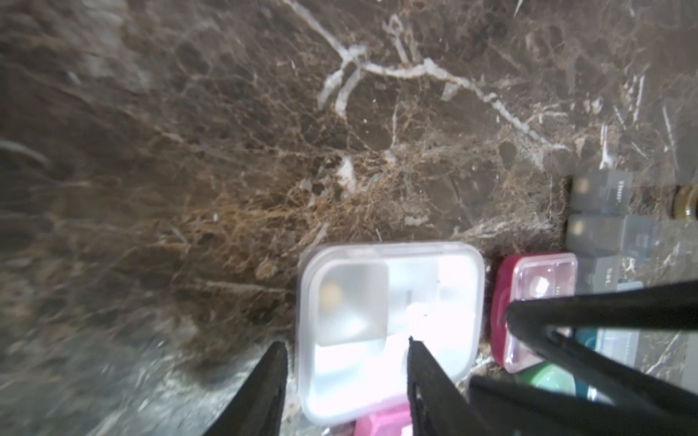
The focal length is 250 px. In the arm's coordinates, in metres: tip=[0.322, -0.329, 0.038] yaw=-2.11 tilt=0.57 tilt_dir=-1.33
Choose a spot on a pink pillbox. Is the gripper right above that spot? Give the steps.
Pink pillbox: at (380, 422)
Spot straight below the gripper: (338, 345)
Gap right in the image: about 0.021 m
Gap up in the image: about -0.041 m
Image right, in the arm's axes = (cos(yaw), sin(yaw)) = (cos(-2.11), sin(-2.11)) = (-0.513, -0.858)
Image up, in the arm's axes = (-sin(yaw), cos(yaw)) = (0.858, -0.513)
Move = gap right * image right + gap up * image up = 0.021 * (-0.513, -0.858) + (-0.041) * (0.858, -0.513) = (-0.046, 0.003) m
Target = tip + move = (0.322, -0.329) + (-0.046, 0.003) = (0.276, -0.326) m
Distance to move = sqrt((-0.046)^2 + 0.003^2) = 0.046 m
Lined up (within 0.02 m)? 0.046 >= 0.02, so no
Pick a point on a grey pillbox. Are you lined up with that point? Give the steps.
Grey pillbox: at (600, 197)
Spot straight below the gripper: (338, 345)
Gap right in the image: about 0.196 m
Gap up in the image: about 0.057 m
Image right, in the arm's axes = (cos(yaw), sin(yaw)) = (cos(-2.11), sin(-2.11)) = (-0.513, -0.858)
Image up, in the arm's axes = (-sin(yaw), cos(yaw)) = (0.858, -0.513)
Move = gap right * image right + gap up * image up = 0.196 * (-0.513, -0.858) + 0.057 * (0.858, -0.513) = (-0.052, -0.197) m
Target = tip + move = (0.322, -0.329) + (-0.052, -0.197) = (0.270, -0.526) m
Distance to move = sqrt((-0.052)^2 + (-0.197)^2) = 0.204 m
Lined up (within 0.02 m)? 0.204 >= 0.02, so no
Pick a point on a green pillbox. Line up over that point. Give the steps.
Green pillbox: at (548, 378)
Spot straight below the gripper: (338, 345)
Gap right in the image: about 0.158 m
Gap up in the image: about -0.062 m
Image right, in the arm's axes = (cos(yaw), sin(yaw)) = (cos(-2.11), sin(-2.11)) = (-0.513, -0.858)
Image up, in the arm's axes = (-sin(yaw), cos(yaw)) = (0.858, -0.513)
Move = gap right * image right + gap up * image up = 0.158 * (-0.513, -0.858) + (-0.062) * (0.858, -0.513) = (-0.134, -0.104) m
Target = tip + move = (0.322, -0.329) + (-0.134, -0.104) = (0.188, -0.433) m
Distance to move = sqrt((-0.134)^2 + (-0.104)^2) = 0.170 m
Lined up before moving (within 0.02 m)? 0.170 >= 0.02, so no
